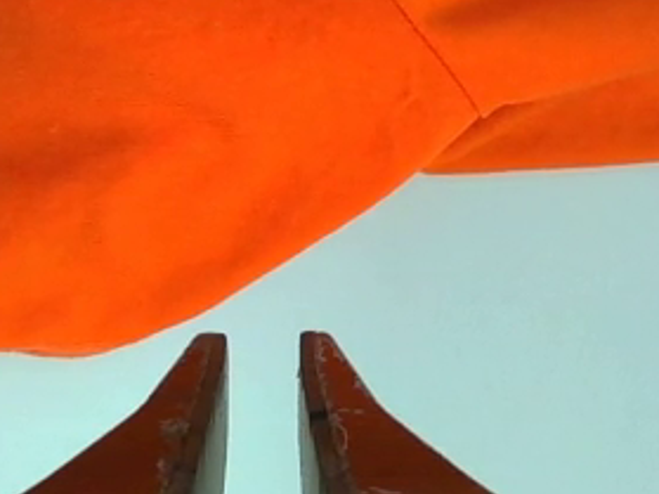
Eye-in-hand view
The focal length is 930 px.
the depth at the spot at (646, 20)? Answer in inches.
11.1
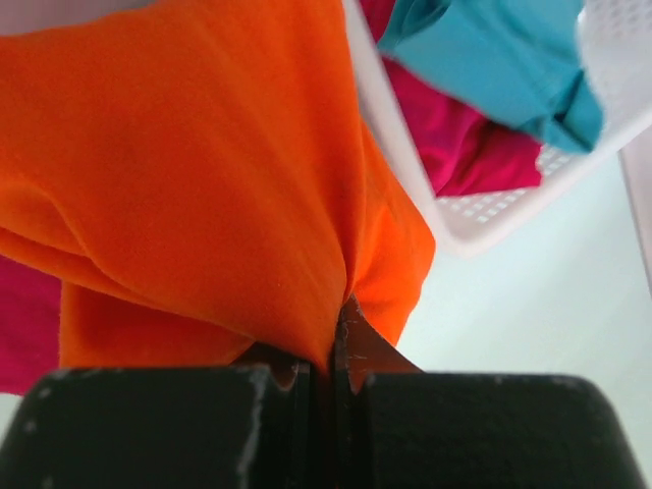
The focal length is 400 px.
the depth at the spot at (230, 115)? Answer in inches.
4.2
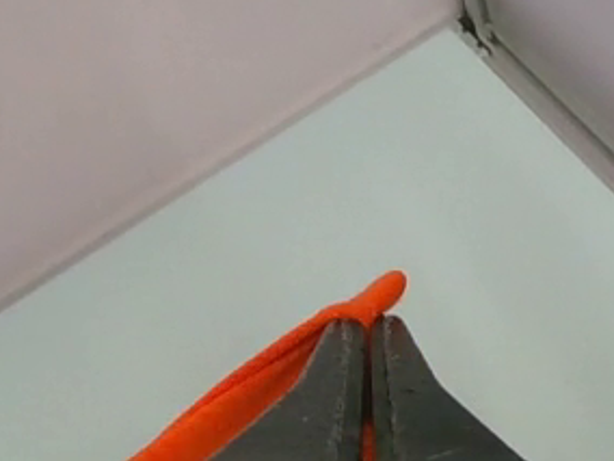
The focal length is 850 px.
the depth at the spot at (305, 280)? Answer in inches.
29.3
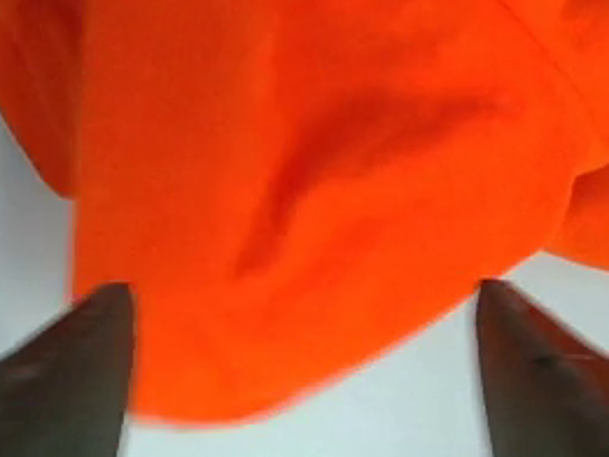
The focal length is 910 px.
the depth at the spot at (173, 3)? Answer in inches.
8.1
